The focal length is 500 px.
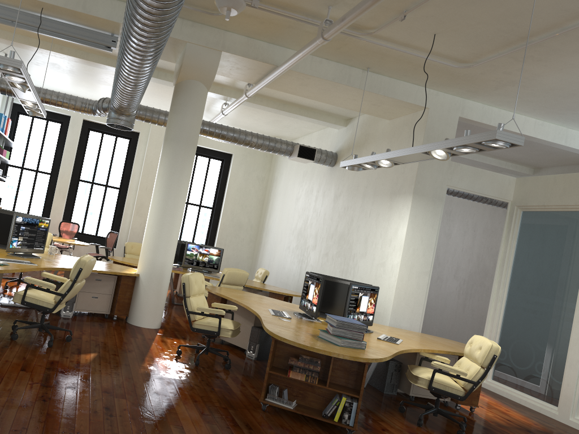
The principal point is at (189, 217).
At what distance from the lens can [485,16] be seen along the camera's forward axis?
17.9 ft

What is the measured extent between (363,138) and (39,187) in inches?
525

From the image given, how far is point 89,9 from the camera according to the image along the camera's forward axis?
269 inches

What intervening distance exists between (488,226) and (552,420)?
22.0 ft

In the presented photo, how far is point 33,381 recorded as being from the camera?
167 inches

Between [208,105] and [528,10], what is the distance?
709 centimetres

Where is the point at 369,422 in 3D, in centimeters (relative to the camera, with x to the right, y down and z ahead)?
(178, 203, 495)

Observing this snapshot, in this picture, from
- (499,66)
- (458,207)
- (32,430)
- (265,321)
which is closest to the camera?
(32,430)

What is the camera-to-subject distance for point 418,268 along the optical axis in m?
7.84

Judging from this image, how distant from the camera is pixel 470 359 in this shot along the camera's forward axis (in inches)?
212

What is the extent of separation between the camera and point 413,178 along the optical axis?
310 inches

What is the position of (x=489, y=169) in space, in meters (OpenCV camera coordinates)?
(7.35, -1.15, 12.26)

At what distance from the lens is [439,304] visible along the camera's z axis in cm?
1343

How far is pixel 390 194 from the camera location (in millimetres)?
8403

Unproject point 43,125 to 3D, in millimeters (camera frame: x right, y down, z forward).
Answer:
(-5613, -3530, 19266)

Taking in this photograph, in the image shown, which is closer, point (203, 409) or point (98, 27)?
point (203, 409)

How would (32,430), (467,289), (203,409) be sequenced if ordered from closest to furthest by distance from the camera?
(32,430) < (203,409) < (467,289)

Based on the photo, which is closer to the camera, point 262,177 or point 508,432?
point 508,432

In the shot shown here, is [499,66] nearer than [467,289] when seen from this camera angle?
Yes

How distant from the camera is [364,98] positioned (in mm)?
8006

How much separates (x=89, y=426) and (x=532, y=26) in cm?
603

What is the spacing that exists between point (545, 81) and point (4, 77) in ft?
23.2

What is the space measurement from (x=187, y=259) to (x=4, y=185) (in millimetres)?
5069
